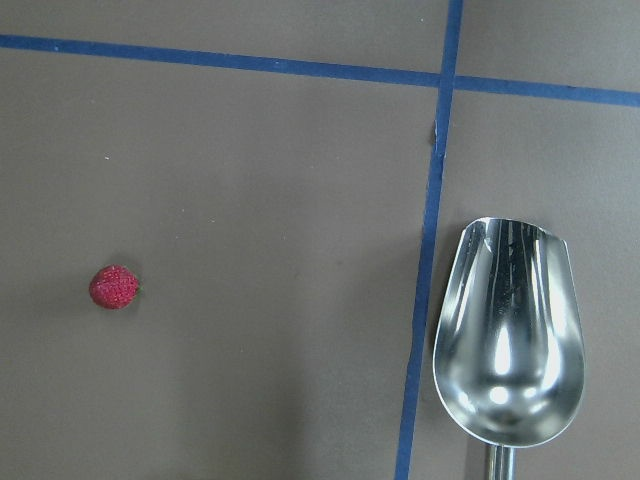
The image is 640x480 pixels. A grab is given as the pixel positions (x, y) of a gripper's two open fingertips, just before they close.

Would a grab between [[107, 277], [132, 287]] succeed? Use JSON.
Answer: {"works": false, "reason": "too_narrow"}

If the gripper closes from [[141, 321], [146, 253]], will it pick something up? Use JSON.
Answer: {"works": false, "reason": "slips"}

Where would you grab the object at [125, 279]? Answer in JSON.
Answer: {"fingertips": [[109, 251], [128, 320]]}

